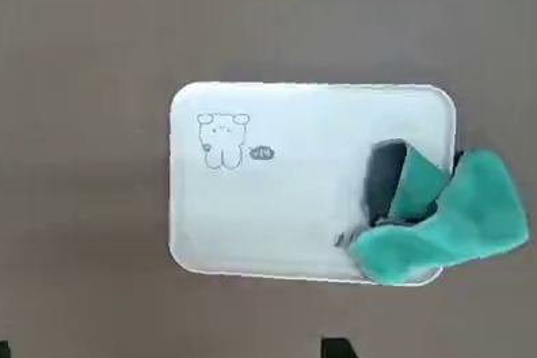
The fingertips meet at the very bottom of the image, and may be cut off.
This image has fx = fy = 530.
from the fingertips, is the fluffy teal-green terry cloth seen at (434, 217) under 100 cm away yes
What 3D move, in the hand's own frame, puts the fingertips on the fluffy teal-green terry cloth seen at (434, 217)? 24.3 cm right, 4.8 cm down and 36.8 cm forward
